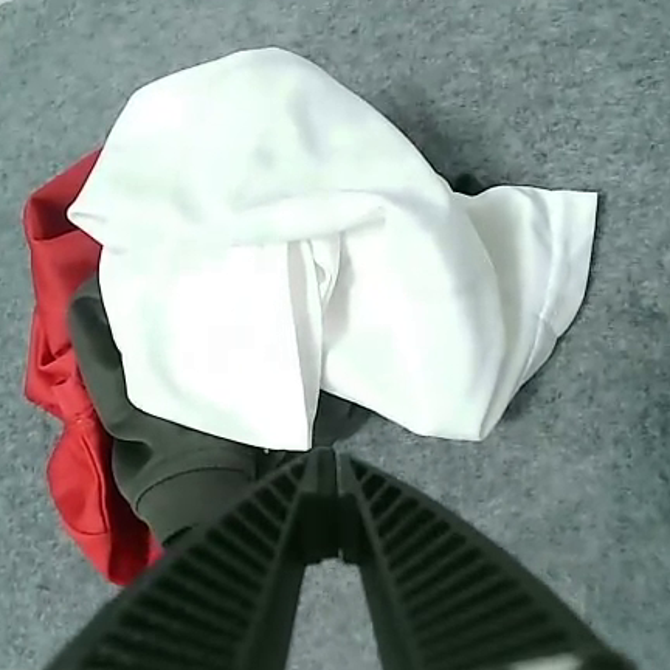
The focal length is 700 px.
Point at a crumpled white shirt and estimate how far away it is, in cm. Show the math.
Position in the image: (303, 256)
Endpoints: (91, 173), (529, 377)
Apparent size = √((529 - 91)² + (377 - 173)²) = 483 px
Actual size ≈ 18.0 cm
Depth = focal length × actual size / apparent size = 700 × 18.0 / 483 = 26.1 cm
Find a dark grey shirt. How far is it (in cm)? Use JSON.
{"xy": [169, 450], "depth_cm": 26.1}
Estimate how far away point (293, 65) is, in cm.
27.5
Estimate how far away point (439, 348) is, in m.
0.253
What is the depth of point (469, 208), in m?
0.284
